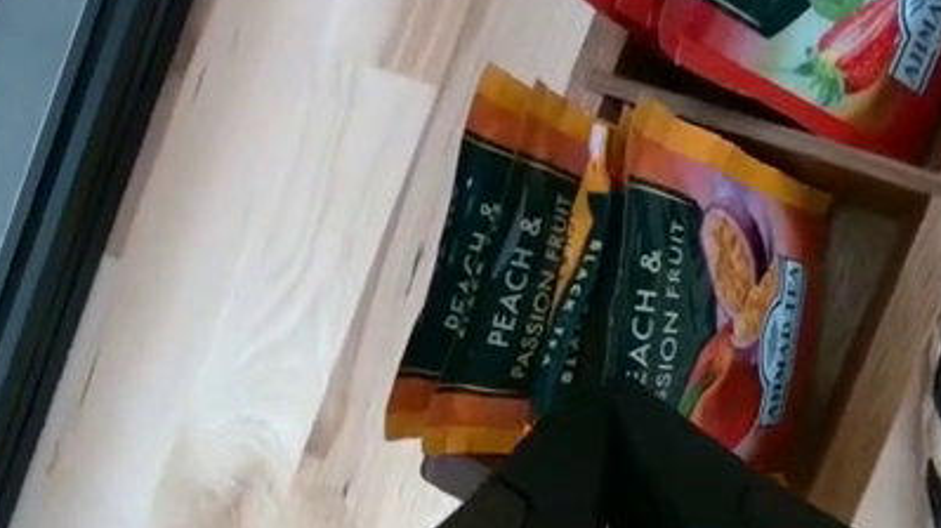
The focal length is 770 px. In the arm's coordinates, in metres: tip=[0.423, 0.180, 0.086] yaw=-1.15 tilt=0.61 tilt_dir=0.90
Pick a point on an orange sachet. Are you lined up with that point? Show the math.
Orange sachet: pixel (600, 206)
Going straight down, the gripper lands at: (685, 420)
Gap right in the image ≈ -0.003 m
Gap up in the image ≈ 0.034 m
Image right, in the arm's axes = (cos(yaw), sin(yaw)) = (cos(-1.15), sin(-1.15)) = (0.408, -0.913)
Image up, in the arm's axes = (-sin(yaw), cos(yaw)) = (0.913, 0.408)
Move = gap right × image right + gap up × image up = -0.003 × (0.408, -0.913) + 0.034 × (0.913, 0.408) = (0.030, 0.017) m
Target = tip + move = (0.423, 0.180) + (0.030, 0.017) = (0.453, 0.197) m
Length of the move = √(0.030² + 0.017²) = 0.034 m
Lined up (within 0.02 m)? 0.034 ≥ 0.02, so no
